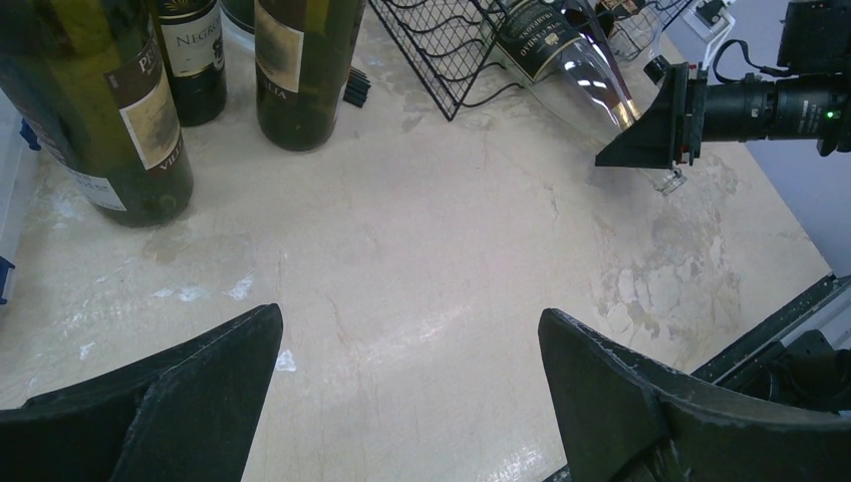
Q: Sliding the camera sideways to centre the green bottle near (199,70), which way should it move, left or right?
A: left
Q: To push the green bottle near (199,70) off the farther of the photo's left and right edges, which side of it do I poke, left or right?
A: left
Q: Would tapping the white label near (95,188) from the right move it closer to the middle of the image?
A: no
